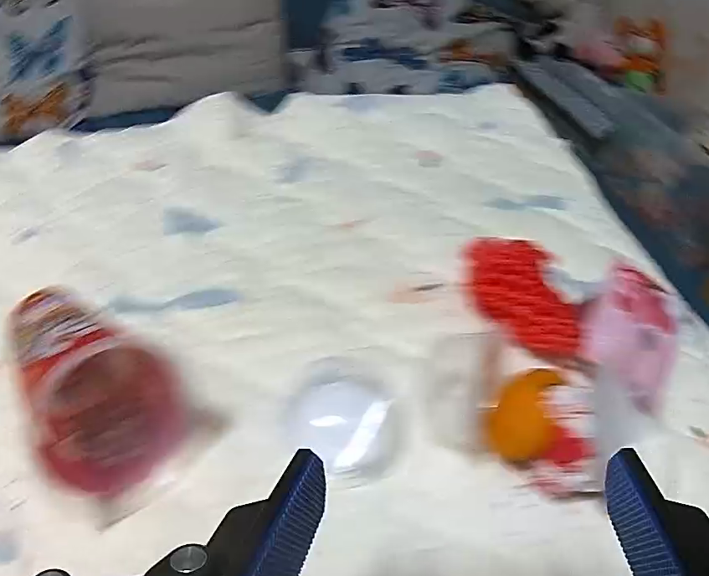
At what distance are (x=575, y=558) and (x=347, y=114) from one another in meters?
0.467

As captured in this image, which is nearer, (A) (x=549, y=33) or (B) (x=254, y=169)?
(B) (x=254, y=169)

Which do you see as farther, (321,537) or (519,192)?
(519,192)

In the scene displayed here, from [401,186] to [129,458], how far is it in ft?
1.046

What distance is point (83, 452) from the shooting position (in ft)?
0.716

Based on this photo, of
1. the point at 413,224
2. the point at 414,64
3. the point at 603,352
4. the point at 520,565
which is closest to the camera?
the point at 520,565

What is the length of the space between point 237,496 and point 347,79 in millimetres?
1359

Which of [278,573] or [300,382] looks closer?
[278,573]

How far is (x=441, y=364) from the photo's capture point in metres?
0.299

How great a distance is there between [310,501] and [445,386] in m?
0.193

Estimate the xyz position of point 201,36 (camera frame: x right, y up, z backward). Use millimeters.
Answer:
(-457, 697, -1281)

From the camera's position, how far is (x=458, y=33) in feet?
4.642

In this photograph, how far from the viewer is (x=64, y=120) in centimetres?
125.6

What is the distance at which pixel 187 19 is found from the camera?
4.115ft

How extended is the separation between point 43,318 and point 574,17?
5.395 feet

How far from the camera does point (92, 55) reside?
50.14 inches

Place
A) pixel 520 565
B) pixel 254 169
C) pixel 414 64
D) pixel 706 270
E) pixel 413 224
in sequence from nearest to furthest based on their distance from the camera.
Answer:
pixel 520 565
pixel 413 224
pixel 254 169
pixel 706 270
pixel 414 64

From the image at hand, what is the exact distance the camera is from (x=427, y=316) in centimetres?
32.8

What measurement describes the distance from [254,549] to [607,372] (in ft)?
0.733

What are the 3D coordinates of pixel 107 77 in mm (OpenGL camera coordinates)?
(-744, 608, -1291)

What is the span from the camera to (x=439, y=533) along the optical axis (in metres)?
0.219

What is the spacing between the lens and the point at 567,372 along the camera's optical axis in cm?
29.7

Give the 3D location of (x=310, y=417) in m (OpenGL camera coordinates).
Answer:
(-0.024, -0.067, -0.266)
